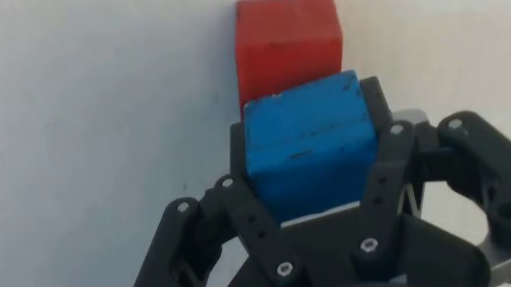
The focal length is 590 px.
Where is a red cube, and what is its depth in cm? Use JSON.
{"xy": [287, 38], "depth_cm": 26.7}
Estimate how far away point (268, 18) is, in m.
0.282
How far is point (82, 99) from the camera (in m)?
0.339
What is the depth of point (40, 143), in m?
0.360
